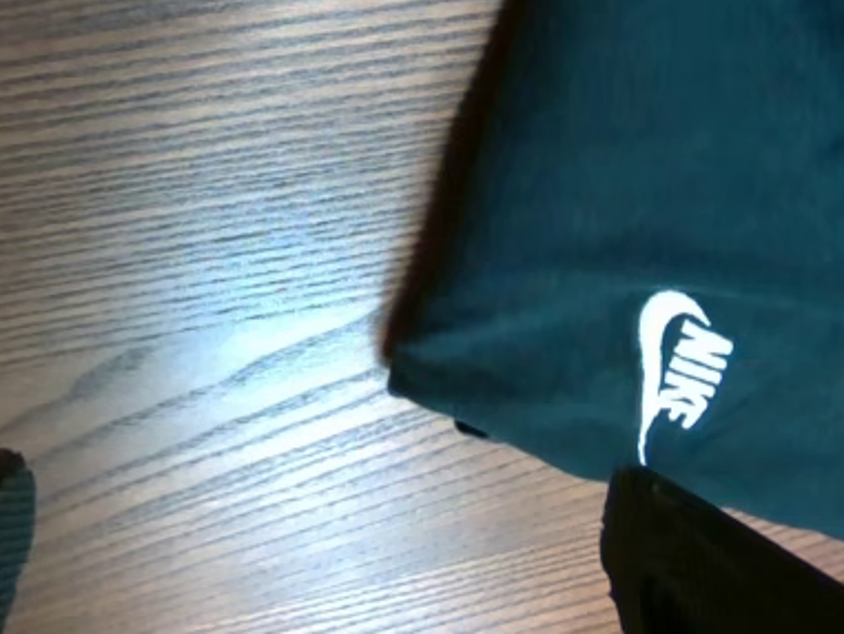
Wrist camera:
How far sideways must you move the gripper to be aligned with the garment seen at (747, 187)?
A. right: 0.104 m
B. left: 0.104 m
A. right: 0.104 m
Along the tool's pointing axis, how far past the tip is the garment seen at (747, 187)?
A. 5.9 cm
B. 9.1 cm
B. 9.1 cm
